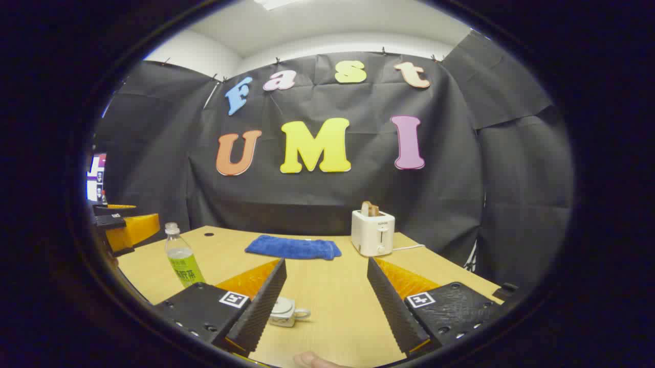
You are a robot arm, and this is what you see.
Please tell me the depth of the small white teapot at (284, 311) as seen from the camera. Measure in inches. 8 in from the camera.
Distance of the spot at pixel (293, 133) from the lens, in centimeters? 83 cm.
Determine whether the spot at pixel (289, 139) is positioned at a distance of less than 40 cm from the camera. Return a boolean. False
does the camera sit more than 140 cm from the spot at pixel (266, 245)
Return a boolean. False
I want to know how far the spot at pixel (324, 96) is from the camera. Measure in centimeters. Close to 79 cm.
